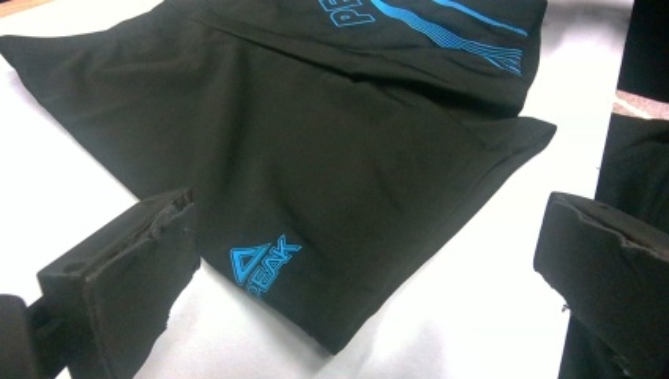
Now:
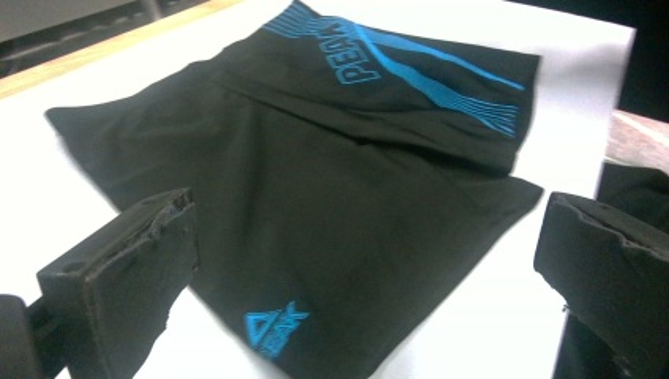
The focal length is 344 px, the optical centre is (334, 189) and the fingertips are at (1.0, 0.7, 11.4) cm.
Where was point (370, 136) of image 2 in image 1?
[367, 72]
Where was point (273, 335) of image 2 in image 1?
[262, 269]
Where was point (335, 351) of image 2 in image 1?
[334, 285]
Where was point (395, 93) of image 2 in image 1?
[393, 34]
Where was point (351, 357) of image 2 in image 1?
[352, 292]
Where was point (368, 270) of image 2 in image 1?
[368, 206]
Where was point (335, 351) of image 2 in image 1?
[335, 286]
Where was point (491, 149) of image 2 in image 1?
[499, 86]
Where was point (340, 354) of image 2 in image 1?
[339, 288]
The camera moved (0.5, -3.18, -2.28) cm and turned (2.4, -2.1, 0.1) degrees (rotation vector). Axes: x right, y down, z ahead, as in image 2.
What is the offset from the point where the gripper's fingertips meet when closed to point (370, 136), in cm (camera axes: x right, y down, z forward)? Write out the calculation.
Same point in image 1: (367, 72)
Lens distortion: small
Without the rotation = (367, 72) rotated by (-2.4, 2.1, -0.1) degrees = (379, 87)
Shift in y = 87 - 136 = -49 px
Pixels from centre = 87 - 189 = -102 px
Depth = (focal length * move down - pixels from centre * move ahead) / shift = (344 * (-3.18) - (-102) * (-2.28)) / (-49) = (-1093.92 - 232.56) / (-49) = -1326.48 / (-49) = 27.1 cm
Right of the camera = (x - centre x) * depth / focal length = (370 - 334) * 27.1 / 344 = 2.8 cm
Down from the camera = (y - centre y) * depth / focal length = (136 - 189) * 27.1 / 344 = -4.2 cm
Offset = (right, down, depth) - fingertips = (2.8, -4.2, 27.1) - (1.0, 0.7, 11.4) = (1.8, -4.9, 15.7) cm
Is that point where the fingertips would close? no
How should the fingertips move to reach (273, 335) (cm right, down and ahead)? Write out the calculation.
Same point in image 1: (262, 269)
Lens distortion: small
Without the rotation = (262, 269) rotated by (-2.4, 2.1, -0.1) degrees = (275, 284)
Shift in y = 284 - 335 = -51 px
Pixels from centre = 284 - 189 = 95 px
Depth = (focal length * move down - pixels from centre * move ahead) / shift = (344 * (-3.18) - 95 * (-2.28)) / (-51) = (-1093.92 - (-216.6)) / (-51) = -877.32 / (-51) = 17.2 cm
Right of the camera = (x - centre x) * depth / focal length = (273 - 334) * 17.2 / 344 = -3.1 cm
Down from the camera = (y - centre y) * depth / focal length = (335 - 189) * 17.2 / 344 = 7.3 cm
Offset = (right, down, depth) - fingertips = (-3.1, 7.3, 17.2) - (1.0, 0.7, 11.4) = (-4.1, 6.6, 5.8) cm
Is that point where the fingertips would close? no
